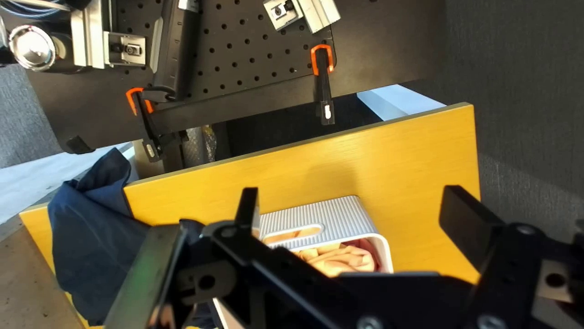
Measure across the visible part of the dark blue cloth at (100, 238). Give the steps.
Actual size ~ 20.0 cm
Edges: (52, 252), (146, 225)
Size in pixels = sqrt((146 - 52)**2 + (252 - 225)**2) = 98 px
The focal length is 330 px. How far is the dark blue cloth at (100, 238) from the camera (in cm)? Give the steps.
Distance = focal length * actual size / size in pixels = 330 * 20.0 / 98 = 67.3 cm
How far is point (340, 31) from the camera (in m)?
0.517
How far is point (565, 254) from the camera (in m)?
0.112
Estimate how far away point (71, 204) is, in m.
0.650
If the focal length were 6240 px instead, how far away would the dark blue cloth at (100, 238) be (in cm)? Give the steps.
Distance = focal length * actual size / size in pixels = 6240 * 20.0 / 98 = 1273.5 cm
